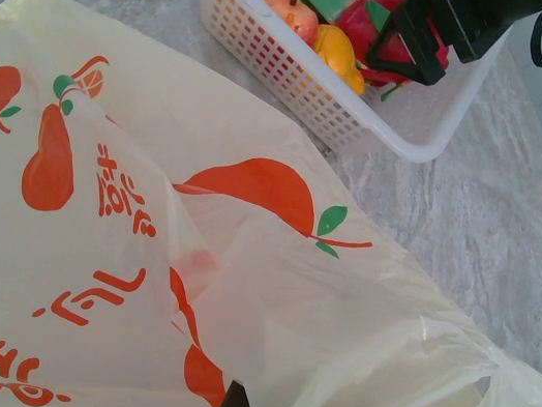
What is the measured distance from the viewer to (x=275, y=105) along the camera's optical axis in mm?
398

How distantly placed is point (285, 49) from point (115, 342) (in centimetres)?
22.5

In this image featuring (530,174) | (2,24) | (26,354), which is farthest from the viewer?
(530,174)

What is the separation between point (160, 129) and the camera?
0.253 meters

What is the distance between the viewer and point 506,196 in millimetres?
516

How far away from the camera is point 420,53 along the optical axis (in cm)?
31.5

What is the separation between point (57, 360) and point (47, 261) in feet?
0.199

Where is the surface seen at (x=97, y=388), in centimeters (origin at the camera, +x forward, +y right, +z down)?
(23.6, -10.4, 11.1)

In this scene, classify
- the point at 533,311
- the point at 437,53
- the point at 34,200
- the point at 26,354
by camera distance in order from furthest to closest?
the point at 533,311, the point at 437,53, the point at 34,200, the point at 26,354

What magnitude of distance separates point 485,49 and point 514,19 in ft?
0.082

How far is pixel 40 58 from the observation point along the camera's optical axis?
27.7 cm

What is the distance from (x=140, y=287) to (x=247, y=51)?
224 mm

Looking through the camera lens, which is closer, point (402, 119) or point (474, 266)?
point (402, 119)

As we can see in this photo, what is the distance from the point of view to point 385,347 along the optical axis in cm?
7.9

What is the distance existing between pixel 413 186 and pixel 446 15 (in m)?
0.193

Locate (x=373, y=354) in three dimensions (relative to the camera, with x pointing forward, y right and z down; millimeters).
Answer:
(77, 20, 29)

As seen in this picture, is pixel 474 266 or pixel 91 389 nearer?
pixel 91 389

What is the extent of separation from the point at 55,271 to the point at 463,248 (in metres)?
0.413

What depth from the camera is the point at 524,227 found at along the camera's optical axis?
1.696 ft

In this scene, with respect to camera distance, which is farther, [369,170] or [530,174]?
[530,174]

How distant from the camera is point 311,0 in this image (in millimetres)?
379

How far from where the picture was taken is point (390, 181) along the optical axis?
43.8cm

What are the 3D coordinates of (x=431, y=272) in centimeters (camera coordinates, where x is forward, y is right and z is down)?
(43.0, 17.1, 7.4)
